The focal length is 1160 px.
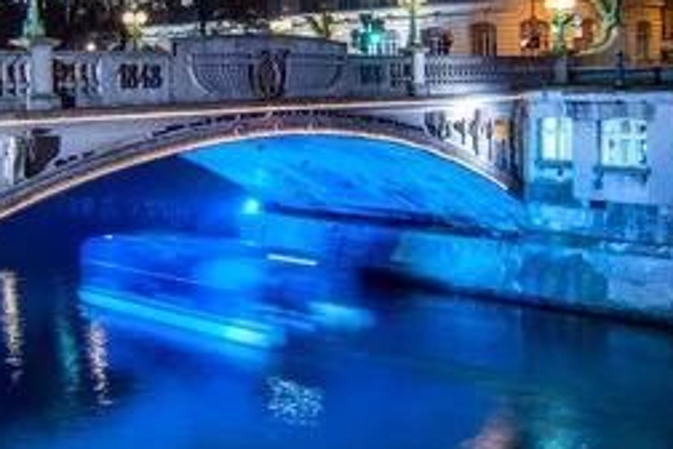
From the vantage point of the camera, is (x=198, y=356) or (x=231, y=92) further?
(x=198, y=356)

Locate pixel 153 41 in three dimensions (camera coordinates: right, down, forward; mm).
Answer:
(-10172, -10171, 63226)

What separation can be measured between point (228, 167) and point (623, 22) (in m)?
27.9

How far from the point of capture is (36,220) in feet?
163

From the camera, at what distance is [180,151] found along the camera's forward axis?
22.5 metres

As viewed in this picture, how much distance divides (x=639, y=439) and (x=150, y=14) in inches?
1837

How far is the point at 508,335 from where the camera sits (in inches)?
1189

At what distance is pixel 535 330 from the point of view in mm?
30677

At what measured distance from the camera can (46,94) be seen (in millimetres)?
18526

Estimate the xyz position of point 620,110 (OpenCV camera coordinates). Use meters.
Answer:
(7.59, -3.08, 31.69)

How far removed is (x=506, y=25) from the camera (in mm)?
55402

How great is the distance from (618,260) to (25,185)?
18264 millimetres

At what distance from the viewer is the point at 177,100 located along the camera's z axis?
72.7 ft

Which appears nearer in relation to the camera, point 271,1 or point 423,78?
point 423,78

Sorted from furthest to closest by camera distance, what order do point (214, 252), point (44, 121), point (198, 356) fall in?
point (214, 252) > point (198, 356) > point (44, 121)

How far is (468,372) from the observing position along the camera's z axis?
2690 centimetres

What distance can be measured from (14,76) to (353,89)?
36.4 feet

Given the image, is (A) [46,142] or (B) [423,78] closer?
(A) [46,142]

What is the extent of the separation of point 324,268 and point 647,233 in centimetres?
1135

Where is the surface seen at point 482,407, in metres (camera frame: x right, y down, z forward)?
(2.93, 3.70, 24.48)

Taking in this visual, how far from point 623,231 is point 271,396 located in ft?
38.5

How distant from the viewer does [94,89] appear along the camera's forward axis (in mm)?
20043

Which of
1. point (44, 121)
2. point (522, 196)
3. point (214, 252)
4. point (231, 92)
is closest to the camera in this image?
point (44, 121)
